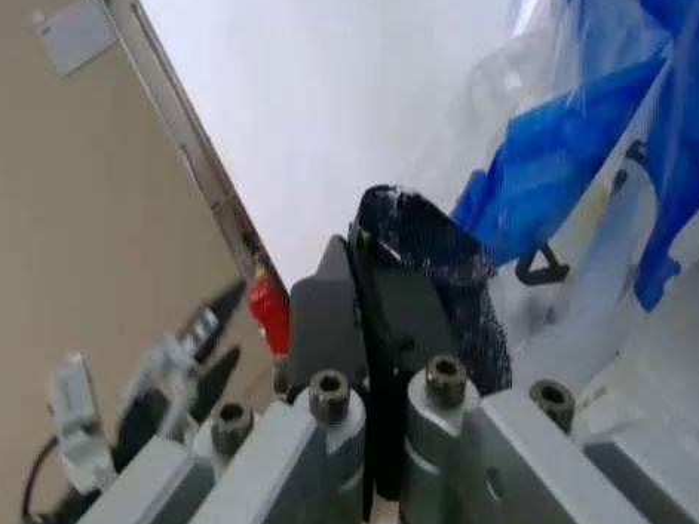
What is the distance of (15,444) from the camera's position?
1.798 meters

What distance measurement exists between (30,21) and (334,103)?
194.6cm

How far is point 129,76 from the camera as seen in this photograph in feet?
6.885

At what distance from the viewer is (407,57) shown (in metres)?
0.543

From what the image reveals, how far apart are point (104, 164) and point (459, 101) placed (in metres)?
1.931

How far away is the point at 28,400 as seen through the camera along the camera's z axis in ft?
5.989

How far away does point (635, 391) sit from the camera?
17.77 inches

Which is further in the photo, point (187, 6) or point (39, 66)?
point (39, 66)

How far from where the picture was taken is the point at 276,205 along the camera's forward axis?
34.05 inches

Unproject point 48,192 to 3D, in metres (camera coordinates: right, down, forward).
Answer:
(-1.276, -0.221, 1.899)

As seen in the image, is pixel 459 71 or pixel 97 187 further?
pixel 97 187

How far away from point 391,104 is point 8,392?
194.2 centimetres

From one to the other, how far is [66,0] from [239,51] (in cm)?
176.0

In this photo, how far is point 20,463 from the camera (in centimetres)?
180.1

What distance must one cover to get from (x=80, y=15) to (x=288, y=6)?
1.864 metres

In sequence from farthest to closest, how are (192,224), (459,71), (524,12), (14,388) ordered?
(192,224)
(14,388)
(459,71)
(524,12)

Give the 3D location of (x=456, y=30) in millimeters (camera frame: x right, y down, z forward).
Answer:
(105, -174, 490)

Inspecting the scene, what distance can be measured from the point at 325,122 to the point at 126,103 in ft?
5.757

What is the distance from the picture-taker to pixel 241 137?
2.778 feet

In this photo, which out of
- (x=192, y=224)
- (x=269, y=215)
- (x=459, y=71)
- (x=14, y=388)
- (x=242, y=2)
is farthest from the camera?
(x=192, y=224)

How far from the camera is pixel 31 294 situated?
184.7 cm

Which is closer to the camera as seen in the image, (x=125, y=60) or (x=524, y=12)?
(x=524, y=12)

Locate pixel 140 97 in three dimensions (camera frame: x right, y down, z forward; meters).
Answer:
(-0.969, -0.570, 2.117)
